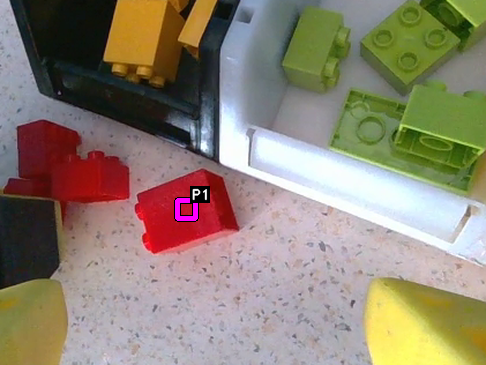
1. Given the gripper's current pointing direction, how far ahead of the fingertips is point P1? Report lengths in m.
approximately 0.113 meters
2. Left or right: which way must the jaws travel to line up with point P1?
left
